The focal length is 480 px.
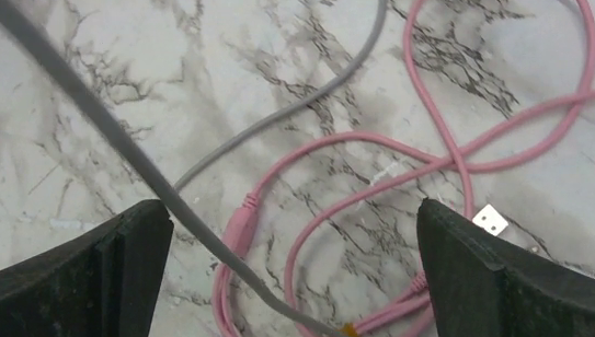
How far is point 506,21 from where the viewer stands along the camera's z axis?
242 millimetres

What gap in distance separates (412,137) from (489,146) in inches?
1.46

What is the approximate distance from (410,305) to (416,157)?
2.81 inches

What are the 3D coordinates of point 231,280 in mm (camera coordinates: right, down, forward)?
(-34, 59, 252)

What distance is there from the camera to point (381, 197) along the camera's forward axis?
0.238 m

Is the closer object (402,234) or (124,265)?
(124,265)

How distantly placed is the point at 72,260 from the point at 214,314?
0.517ft

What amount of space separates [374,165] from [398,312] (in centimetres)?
7.2

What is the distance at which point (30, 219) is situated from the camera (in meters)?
0.308

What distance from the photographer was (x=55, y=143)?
32.0cm

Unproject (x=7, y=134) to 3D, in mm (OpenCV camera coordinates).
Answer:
(-205, -25, 337)

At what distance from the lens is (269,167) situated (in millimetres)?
263

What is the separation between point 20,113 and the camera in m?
0.339

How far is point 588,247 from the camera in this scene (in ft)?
0.664

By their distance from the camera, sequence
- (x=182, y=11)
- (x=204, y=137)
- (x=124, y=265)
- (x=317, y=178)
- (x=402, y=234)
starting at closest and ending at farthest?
(x=124, y=265) → (x=402, y=234) → (x=317, y=178) → (x=204, y=137) → (x=182, y=11)

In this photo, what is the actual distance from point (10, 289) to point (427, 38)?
228 mm

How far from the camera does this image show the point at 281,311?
0.237m

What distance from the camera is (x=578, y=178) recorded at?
0.211m

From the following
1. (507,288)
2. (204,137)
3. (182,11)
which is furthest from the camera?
(182,11)

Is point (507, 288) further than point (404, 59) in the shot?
No

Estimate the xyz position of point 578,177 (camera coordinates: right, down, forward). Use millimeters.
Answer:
(127, 4, 211)

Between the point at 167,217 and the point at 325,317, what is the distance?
11.3 cm

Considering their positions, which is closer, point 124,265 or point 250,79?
point 124,265
